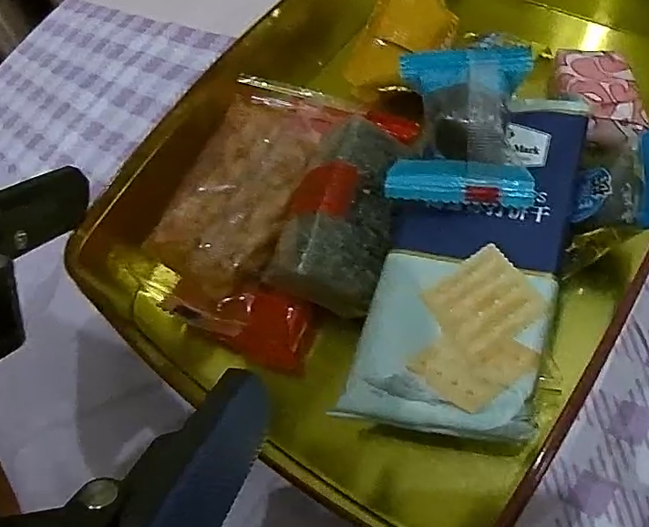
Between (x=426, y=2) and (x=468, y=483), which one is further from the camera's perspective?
(x=426, y=2)

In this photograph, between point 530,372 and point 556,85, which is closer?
point 530,372

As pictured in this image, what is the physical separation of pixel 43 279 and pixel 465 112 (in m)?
0.20

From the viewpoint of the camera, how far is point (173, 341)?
20.3 centimetres

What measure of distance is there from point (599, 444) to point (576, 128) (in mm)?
100

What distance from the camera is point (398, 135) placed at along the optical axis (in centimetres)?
19.2

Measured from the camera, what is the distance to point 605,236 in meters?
0.16

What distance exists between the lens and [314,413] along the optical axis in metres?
0.18

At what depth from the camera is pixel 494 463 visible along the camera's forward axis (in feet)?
0.50

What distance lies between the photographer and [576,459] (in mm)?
146

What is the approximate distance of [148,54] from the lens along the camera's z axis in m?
0.30

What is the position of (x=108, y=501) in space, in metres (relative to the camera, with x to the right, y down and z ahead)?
(-0.034, 0.035, 0.075)

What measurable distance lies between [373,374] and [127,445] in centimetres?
9.5

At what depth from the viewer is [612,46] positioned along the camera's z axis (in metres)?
0.20

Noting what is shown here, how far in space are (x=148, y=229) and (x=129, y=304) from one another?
0.03 metres

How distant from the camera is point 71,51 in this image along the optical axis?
13.31 inches

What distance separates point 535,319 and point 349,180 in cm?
7.2

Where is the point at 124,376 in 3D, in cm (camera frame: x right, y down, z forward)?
(-7.5, 4.1, 19.8)

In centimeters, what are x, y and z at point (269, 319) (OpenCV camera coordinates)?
(-1.8, 1.8, 18.5)

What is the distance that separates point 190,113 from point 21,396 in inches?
5.41
